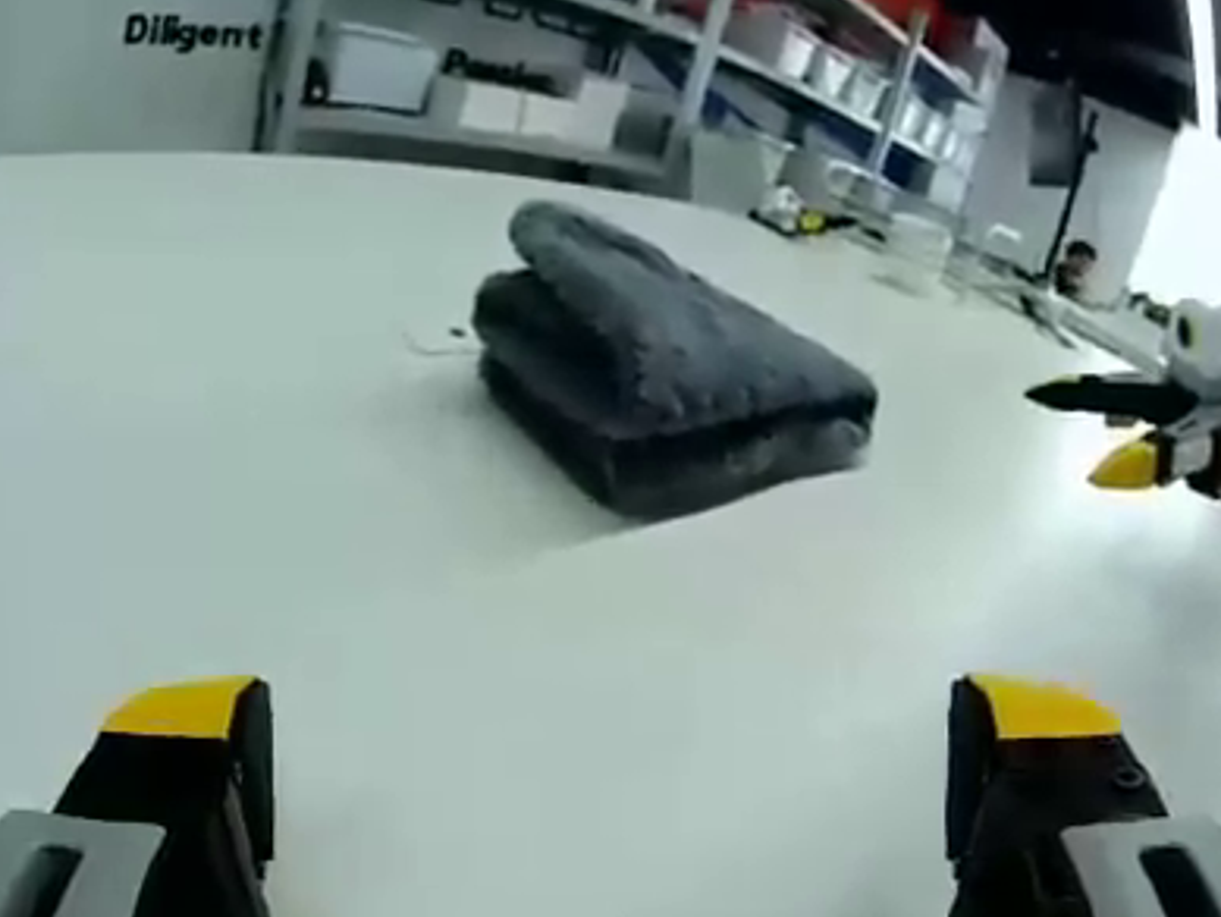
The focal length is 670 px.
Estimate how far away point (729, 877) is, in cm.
13.3
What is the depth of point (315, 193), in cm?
63.4
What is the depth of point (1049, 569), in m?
0.314
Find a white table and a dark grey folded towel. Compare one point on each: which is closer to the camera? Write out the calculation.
White table: pixel (61, 431), depth ≈ 20.1 cm
Dark grey folded towel: pixel (673, 362), depth ≈ 25.8 cm
Compare the depths: 20.1 < 25.8
Closer to the camera: white table
